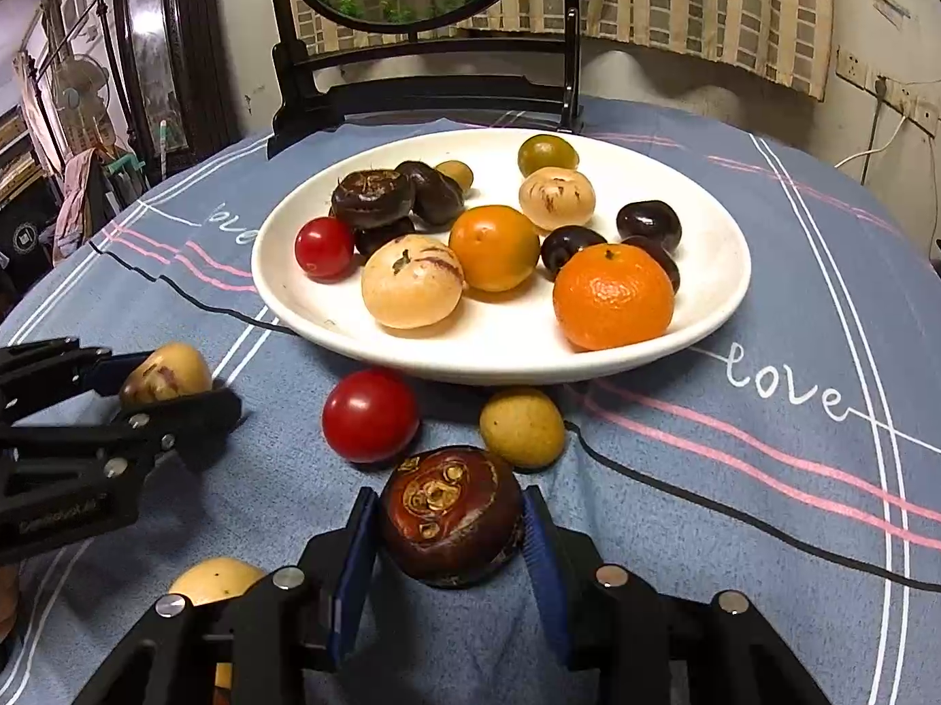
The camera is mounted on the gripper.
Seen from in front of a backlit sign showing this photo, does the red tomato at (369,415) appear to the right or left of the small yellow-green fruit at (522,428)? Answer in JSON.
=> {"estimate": "left"}
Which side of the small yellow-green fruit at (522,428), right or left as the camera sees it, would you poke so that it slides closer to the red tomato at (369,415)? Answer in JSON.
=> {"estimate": "right"}
